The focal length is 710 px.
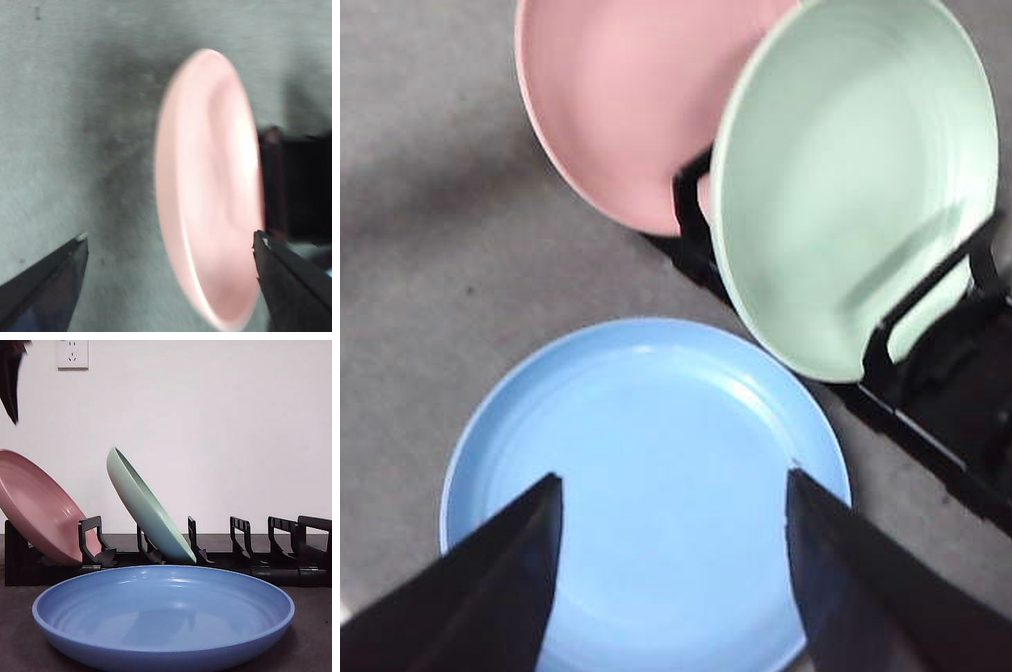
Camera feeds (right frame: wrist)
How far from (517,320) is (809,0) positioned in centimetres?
24.0

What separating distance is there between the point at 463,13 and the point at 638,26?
0.775 ft

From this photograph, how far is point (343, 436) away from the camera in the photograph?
39.6cm

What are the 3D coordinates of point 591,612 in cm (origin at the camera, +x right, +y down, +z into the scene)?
(-4.1, 13.2, 34.1)

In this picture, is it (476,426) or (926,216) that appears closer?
(476,426)

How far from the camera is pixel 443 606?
0.080 metres

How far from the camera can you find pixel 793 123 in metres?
0.347

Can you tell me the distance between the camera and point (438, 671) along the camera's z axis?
0.074 m

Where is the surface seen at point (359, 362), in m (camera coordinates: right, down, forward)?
(-0.186, 0.016, 0.419)

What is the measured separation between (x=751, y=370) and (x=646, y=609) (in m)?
0.132

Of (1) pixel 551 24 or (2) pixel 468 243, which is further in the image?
(2) pixel 468 243

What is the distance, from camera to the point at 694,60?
17.37 inches

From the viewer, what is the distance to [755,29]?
44.1 cm

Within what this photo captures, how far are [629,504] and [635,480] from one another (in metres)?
0.013

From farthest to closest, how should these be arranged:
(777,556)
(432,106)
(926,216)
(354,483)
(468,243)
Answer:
(432,106), (468,243), (926,216), (354,483), (777,556)

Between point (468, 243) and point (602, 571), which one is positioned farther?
point (468, 243)

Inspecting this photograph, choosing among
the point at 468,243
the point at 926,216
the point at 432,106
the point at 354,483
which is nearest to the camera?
the point at 354,483

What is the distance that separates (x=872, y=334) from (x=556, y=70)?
22.9 centimetres

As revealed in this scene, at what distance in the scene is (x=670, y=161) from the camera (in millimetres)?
440

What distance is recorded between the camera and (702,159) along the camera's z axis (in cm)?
40.4

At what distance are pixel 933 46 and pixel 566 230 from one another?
0.243m

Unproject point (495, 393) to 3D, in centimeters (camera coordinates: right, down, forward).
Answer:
(-9.5, 3.1, 37.3)

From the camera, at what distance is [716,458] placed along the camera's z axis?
0.376m
